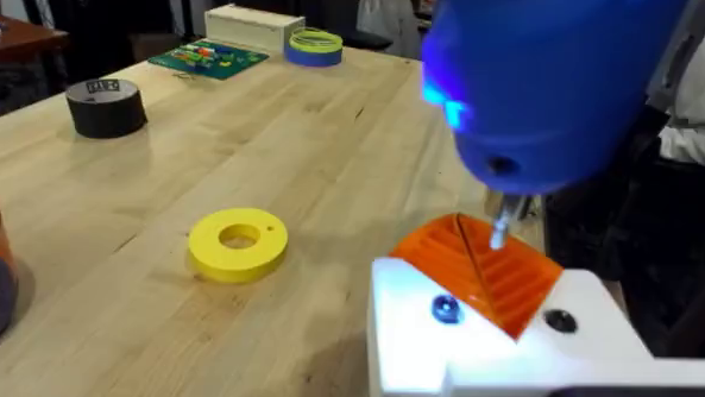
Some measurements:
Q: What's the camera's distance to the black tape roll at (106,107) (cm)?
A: Somewhere near 54.1 cm.
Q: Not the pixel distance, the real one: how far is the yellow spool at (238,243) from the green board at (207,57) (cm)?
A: My estimate is 54.7 cm.
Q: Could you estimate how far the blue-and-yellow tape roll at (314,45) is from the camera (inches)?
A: I'd estimate 34.4 in.
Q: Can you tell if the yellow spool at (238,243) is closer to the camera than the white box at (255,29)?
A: Yes.
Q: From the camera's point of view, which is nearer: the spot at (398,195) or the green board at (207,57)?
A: The spot at (398,195) is closest.
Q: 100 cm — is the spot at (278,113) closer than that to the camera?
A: Yes.
